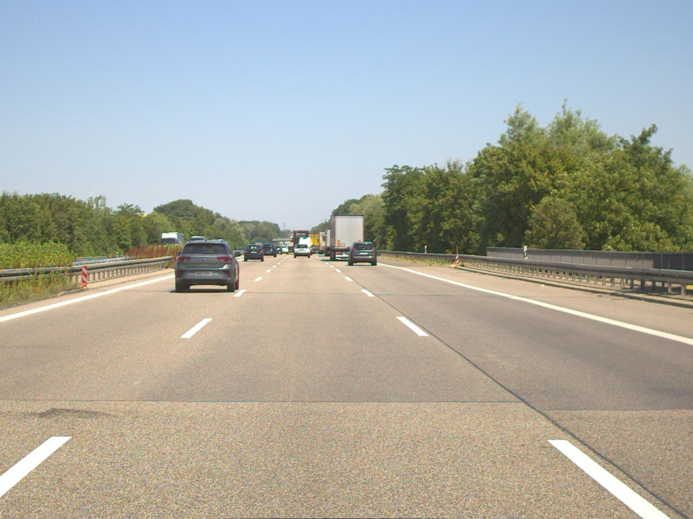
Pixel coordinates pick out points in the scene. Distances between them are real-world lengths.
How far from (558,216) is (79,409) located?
216 feet

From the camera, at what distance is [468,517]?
8432mm

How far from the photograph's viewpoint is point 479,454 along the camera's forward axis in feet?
35.4

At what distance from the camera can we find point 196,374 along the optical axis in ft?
56.0

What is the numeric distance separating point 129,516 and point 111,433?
142 inches

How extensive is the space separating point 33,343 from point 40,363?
368 cm

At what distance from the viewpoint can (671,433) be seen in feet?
39.9

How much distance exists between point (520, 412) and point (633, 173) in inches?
2550

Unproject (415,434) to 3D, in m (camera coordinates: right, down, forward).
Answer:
(0.55, 1.40, 11.94)

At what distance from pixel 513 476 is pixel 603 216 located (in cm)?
6994

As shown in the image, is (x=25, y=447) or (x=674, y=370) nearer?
(x=25, y=447)

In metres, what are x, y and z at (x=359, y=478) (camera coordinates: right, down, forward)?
(0.08, 1.44, 9.77)

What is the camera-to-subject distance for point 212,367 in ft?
59.0

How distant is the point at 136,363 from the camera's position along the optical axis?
60.8ft

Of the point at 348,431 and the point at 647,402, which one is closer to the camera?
the point at 348,431

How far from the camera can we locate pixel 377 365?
1852 centimetres

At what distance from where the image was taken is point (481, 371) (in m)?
17.5

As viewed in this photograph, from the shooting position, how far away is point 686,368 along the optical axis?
1797cm

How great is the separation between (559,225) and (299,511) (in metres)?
70.5

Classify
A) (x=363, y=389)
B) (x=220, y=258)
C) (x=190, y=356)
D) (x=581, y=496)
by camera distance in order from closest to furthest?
(x=581, y=496) < (x=363, y=389) < (x=190, y=356) < (x=220, y=258)

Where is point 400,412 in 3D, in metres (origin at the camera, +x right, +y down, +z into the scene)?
(0.48, 1.37, 13.31)

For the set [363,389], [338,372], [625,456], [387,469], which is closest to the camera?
[387,469]

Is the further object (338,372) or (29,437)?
(338,372)
